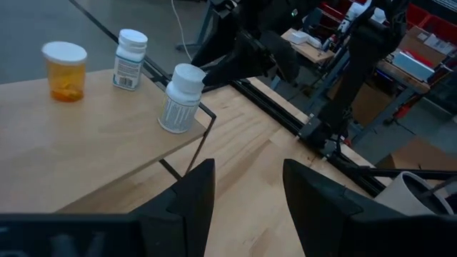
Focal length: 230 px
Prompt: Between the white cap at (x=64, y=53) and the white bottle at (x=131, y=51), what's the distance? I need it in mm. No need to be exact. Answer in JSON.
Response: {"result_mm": 85}

